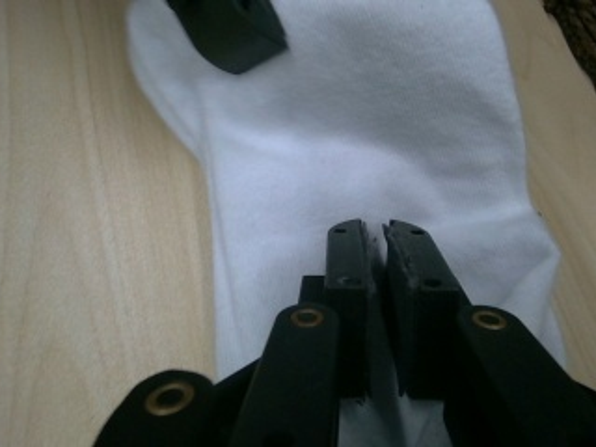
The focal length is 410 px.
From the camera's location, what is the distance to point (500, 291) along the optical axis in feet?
0.313

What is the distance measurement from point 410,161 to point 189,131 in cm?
7.1

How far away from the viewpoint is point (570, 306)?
115mm

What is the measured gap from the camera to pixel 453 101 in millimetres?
100

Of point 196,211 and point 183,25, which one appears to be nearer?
point 183,25

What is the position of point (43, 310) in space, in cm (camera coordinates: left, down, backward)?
(6.8, 2.3, -11.6)

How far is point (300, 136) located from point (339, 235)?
0.108 ft

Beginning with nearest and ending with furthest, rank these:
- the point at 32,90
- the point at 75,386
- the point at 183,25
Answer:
1. the point at 183,25
2. the point at 75,386
3. the point at 32,90

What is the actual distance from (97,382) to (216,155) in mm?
66

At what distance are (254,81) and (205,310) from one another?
0.063m

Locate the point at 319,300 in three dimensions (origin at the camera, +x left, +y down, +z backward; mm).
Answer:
(-4, 15, -78)

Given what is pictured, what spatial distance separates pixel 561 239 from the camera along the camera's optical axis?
0.122 m

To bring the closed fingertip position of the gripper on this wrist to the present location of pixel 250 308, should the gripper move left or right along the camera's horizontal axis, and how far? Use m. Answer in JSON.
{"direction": "left", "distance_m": 0.030}

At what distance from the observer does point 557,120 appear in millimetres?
138

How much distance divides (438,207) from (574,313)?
2.19 inches

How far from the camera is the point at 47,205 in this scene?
12.6 cm

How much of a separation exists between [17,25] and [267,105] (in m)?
0.106

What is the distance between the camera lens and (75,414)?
10.6 cm

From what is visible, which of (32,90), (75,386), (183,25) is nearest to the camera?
(183,25)

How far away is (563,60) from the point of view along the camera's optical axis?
0.481 feet

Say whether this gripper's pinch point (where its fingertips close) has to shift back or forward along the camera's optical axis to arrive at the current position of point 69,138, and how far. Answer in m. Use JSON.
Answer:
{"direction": "forward", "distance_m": 0.023}

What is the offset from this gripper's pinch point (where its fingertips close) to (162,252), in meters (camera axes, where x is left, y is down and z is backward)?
(0.058, 0.002, -0.010)

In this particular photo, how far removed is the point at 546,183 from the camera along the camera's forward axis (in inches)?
5.08

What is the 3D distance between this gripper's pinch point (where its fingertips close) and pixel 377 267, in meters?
0.016

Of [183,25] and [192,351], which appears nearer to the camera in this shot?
[183,25]

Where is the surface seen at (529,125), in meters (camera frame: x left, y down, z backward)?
(-0.083, -0.035, -0.137)

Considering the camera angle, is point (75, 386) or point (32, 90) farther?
point (32, 90)
